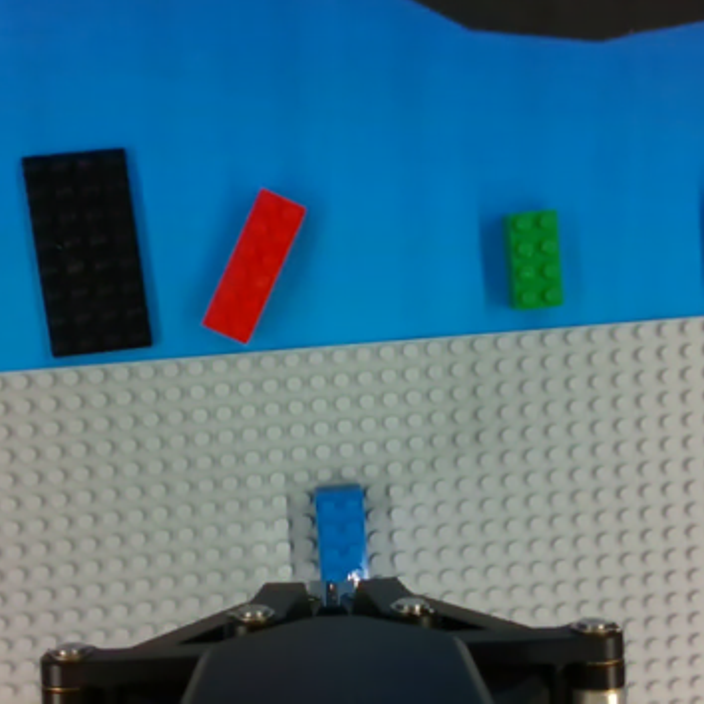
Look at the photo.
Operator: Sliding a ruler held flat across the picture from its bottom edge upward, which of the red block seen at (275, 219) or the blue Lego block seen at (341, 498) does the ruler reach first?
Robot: the blue Lego block
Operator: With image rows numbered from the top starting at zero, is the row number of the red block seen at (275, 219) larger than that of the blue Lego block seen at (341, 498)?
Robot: no
